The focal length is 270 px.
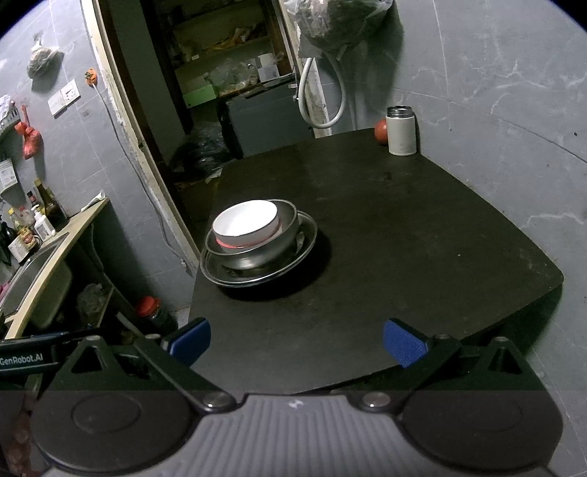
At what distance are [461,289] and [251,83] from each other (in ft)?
7.367

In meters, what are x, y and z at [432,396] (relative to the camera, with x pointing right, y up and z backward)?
(0.032, -0.033, -0.052)

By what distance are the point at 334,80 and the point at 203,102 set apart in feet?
4.694

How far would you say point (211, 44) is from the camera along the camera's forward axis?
5.293ft

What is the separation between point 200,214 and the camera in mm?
2079

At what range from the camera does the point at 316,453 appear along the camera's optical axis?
0.039m

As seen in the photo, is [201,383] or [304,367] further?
[304,367]

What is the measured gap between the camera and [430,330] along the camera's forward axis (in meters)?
0.246

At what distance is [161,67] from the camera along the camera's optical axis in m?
1.615

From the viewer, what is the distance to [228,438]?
42mm

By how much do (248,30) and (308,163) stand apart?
1.864 meters

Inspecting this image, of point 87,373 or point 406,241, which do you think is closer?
point 87,373

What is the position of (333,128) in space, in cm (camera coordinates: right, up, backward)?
(14.2, 51.1, -100.9)

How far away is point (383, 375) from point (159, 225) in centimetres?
119.3

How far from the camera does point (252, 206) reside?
369 millimetres

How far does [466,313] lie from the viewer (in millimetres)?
246

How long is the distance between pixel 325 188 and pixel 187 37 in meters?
2.140

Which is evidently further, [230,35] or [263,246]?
[230,35]

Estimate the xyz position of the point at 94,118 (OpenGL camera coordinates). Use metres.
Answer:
(-0.841, 0.564, -0.778)

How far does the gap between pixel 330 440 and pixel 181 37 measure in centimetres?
251.0

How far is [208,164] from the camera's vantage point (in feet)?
5.994

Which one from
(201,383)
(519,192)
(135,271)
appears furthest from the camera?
(135,271)

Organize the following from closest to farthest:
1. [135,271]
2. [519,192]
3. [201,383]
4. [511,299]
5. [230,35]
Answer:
1. [201,383]
2. [511,299]
3. [519,192]
4. [135,271]
5. [230,35]
